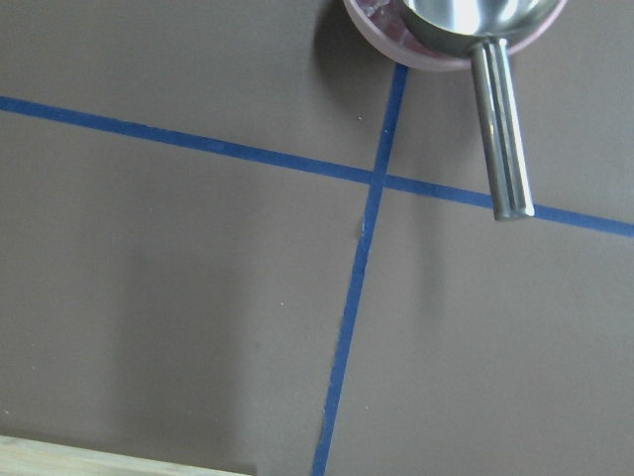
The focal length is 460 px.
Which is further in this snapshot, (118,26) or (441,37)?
(118,26)

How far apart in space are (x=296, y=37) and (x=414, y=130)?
11.0 cm

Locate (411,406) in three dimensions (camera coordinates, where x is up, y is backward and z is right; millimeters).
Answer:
(-129, -348, 71)

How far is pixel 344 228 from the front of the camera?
341mm

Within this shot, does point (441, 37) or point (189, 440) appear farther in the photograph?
point (189, 440)

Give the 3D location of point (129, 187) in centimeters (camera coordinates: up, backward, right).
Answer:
(3.5, -33.2, -13.7)

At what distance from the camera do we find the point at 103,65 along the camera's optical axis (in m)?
0.328

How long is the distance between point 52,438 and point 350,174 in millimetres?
293

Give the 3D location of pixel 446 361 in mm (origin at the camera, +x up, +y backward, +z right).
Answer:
(-95, -348, 97)

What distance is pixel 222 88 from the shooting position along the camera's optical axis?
333 mm

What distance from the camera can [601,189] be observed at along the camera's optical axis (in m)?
0.350

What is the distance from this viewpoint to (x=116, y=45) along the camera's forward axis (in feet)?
1.077

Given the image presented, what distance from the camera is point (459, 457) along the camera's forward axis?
351 mm

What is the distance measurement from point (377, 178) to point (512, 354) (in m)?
0.169

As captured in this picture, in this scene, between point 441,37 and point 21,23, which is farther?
point 21,23

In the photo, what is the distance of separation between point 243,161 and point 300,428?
0.204m

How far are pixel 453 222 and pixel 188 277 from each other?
0.659ft

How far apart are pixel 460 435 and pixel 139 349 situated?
9.85 inches

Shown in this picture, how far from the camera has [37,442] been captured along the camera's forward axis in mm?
330

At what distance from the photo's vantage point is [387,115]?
340 mm

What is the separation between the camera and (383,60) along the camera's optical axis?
1.110 ft
